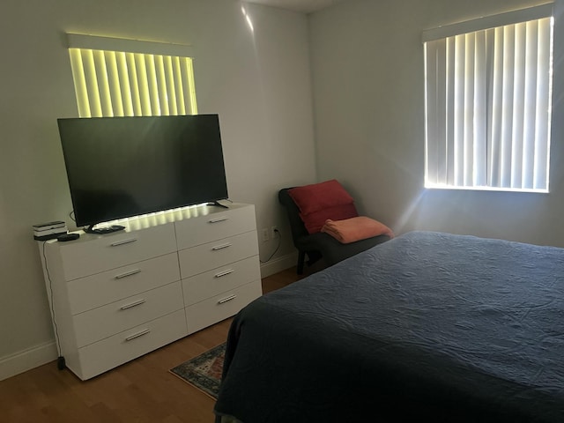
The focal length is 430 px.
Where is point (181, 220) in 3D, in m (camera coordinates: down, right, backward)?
(0.06, -0.67, -2.88)

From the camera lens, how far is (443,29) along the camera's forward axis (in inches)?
130

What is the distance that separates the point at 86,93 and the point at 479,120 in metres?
2.81

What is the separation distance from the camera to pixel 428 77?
3506 mm

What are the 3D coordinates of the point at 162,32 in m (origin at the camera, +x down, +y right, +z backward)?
(-1.31, -0.87, -3.16)

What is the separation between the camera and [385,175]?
3941 millimetres

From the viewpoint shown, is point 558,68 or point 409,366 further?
point 558,68

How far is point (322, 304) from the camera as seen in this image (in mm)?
1748

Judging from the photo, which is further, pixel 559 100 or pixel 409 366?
pixel 559 100

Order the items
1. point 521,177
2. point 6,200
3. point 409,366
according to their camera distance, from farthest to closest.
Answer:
1. point 521,177
2. point 6,200
3. point 409,366

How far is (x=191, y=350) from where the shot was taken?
9.19ft

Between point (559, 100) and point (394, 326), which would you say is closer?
point (394, 326)

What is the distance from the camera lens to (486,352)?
4.40ft

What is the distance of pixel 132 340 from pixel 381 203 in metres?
2.45

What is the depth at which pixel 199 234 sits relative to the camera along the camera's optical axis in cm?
298

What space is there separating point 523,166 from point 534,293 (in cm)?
168

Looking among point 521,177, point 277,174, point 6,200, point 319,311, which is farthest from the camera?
point 277,174

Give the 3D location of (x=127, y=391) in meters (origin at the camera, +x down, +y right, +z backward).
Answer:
(0.99, -0.85, -2.39)

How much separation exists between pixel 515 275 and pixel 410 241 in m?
0.68

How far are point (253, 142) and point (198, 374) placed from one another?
208cm

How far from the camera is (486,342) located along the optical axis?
1398 millimetres

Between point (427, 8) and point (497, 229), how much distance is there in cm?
180

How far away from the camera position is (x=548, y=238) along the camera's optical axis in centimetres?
308
